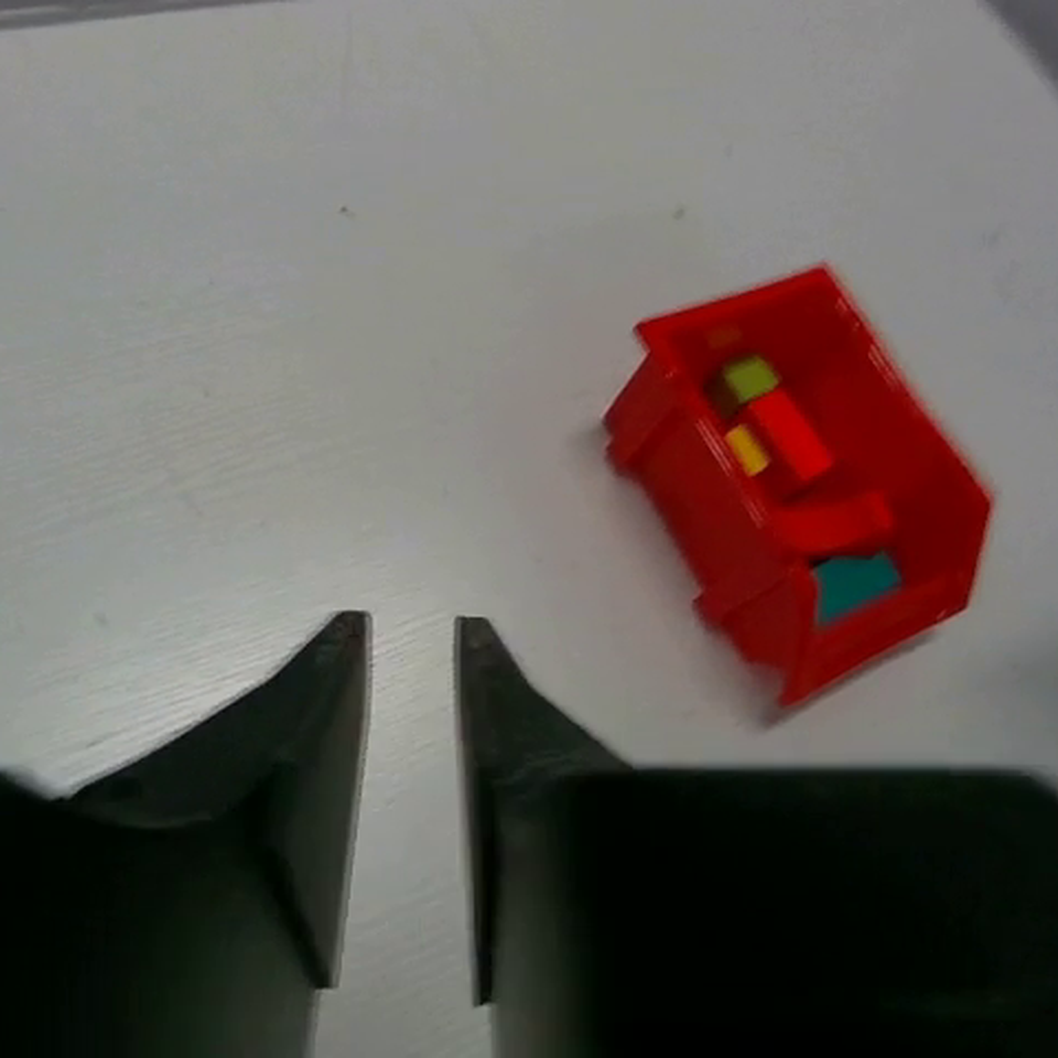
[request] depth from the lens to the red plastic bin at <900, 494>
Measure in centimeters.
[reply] 42.5 centimeters
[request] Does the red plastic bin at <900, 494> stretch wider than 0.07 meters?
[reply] Yes
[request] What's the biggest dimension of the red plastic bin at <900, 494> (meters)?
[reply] 0.184 meters
